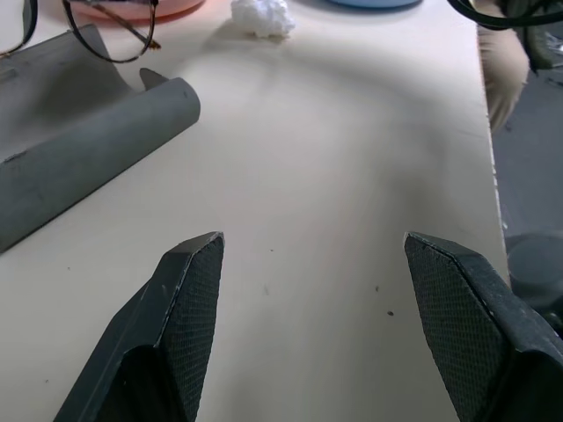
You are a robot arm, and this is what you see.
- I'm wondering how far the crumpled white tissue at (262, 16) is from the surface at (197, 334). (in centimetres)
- 34.7 centimetres
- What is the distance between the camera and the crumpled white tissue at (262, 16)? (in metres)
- 0.342 metres
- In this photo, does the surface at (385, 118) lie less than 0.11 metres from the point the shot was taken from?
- No
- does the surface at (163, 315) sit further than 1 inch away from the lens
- Yes
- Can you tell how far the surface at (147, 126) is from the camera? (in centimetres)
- 23.2 centimetres
